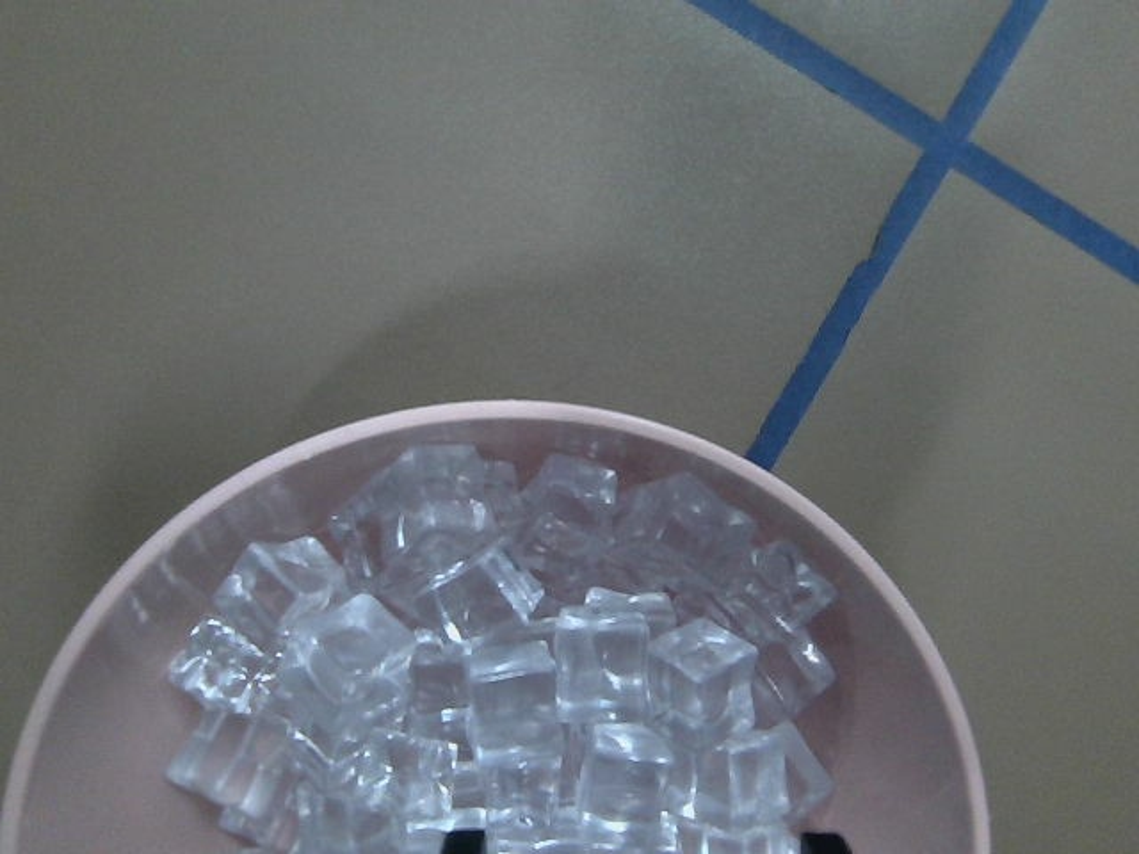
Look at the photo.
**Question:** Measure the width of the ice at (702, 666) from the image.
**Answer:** 2.5 centimetres or so.

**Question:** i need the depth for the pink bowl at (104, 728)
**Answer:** It's 18.2 centimetres away.

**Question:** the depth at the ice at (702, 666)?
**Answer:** Close to 19.9 centimetres.

